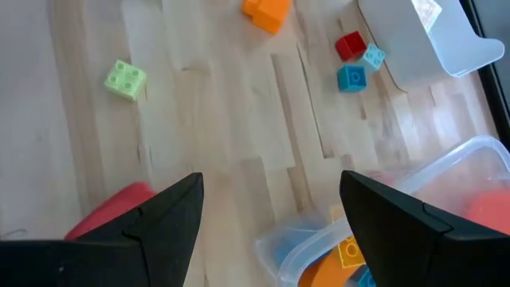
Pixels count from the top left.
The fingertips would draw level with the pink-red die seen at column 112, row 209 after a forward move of 7.5 cm.
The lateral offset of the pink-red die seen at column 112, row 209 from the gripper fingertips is 12.2 cm to the left.
